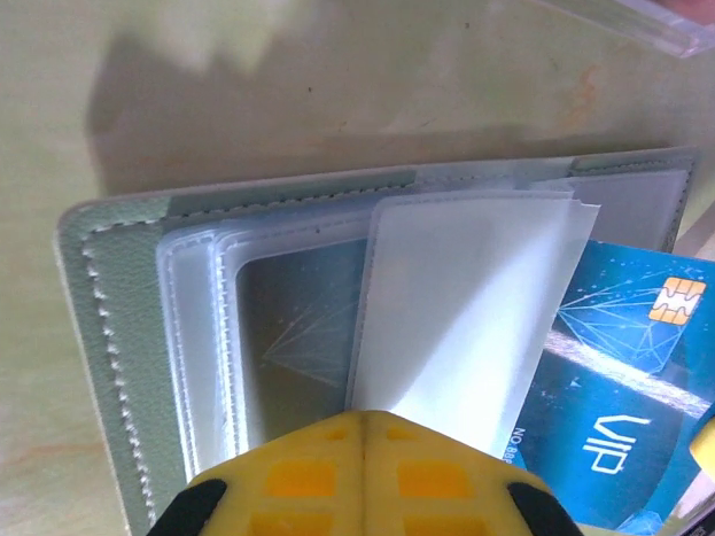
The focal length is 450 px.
Estimate depth: the card holder near 113,335. Report lengths in cm.
6.6
The spot at pixel 367,176: more than 20 cm from the lens or not?
No.
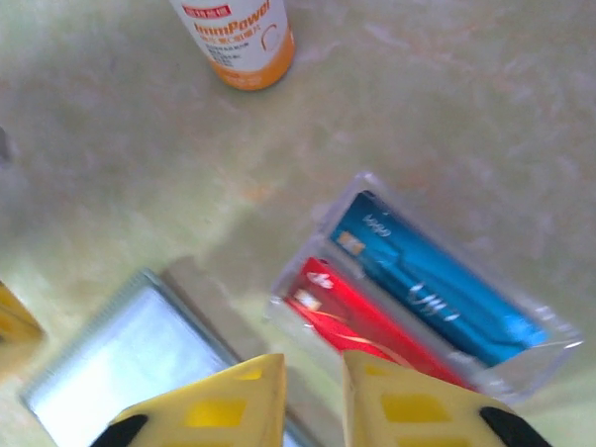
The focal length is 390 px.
Estimate depth: the orange-capped bottle near 234,27. Report lengths in cm.
17.4
The boxed credit cards near 422,279: more than 28 cm from the lens or not?
No.
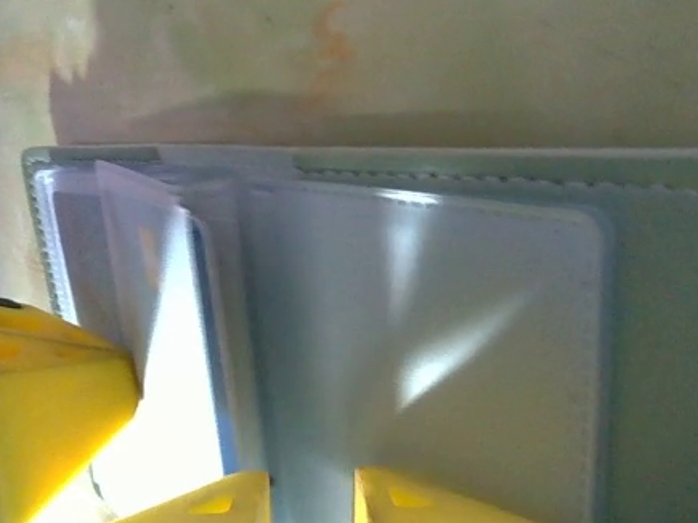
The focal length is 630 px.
Estimate depth: the card holder near 681,350. Report lengths in cm.
6.7
The spot at pixel 600,446: more than 10 cm from the lens or not?
No.
